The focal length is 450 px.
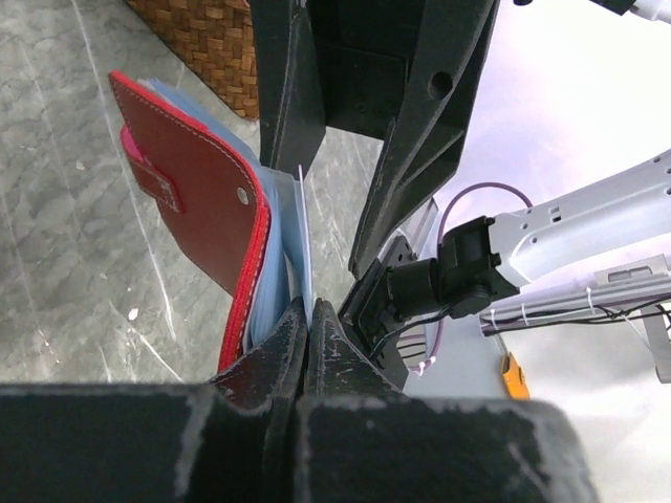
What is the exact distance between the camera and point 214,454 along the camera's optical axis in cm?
3.8

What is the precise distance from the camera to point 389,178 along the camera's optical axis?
17.5cm

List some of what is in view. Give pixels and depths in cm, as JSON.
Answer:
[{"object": "red cover", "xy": [204, 199], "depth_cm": 16.2}]

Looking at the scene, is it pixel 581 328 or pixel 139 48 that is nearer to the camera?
pixel 139 48

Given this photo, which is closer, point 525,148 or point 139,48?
point 139,48

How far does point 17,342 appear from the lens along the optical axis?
0.718ft

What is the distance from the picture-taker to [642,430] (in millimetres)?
1089

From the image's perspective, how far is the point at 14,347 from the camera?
21.7 centimetres

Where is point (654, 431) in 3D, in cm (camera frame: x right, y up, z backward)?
(76.9, -43.3, -107.8)

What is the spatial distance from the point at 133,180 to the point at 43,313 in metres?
0.105

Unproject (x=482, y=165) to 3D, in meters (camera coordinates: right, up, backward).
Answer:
(0.234, 0.138, -0.721)

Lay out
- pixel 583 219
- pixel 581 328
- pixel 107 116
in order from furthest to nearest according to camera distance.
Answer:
1. pixel 581 328
2. pixel 583 219
3. pixel 107 116

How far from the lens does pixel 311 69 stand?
194 mm

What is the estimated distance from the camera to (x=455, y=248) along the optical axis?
1.565 feet

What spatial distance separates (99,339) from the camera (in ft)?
0.828

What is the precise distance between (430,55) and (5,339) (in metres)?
0.229

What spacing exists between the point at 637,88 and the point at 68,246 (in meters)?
0.678

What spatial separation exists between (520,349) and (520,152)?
20.49 inches
